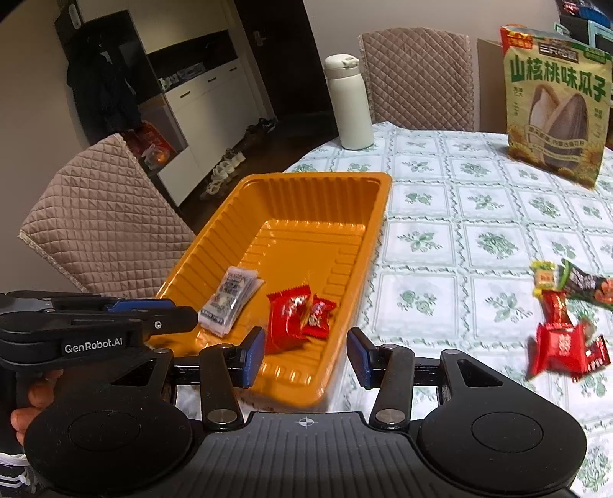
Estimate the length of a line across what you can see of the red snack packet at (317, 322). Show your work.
Physical span ~ 3.8 cm
Edge pixels: (313, 336), (326, 299)
Span in pixels = sqrt((326 - 313)**2 + (336 - 299)**2) = 39 px
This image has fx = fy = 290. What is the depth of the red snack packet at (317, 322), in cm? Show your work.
Depth = focal length * physical span / span in pixels = 290 * 3.8 / 39 = 28.3 cm
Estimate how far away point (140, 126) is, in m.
1.70
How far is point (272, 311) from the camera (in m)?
0.28
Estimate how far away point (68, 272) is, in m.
0.55
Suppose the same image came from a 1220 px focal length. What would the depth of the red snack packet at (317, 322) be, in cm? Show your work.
Depth = focal length * physical span / span in pixels = 1220 * 3.8 / 39 = 118.9 cm
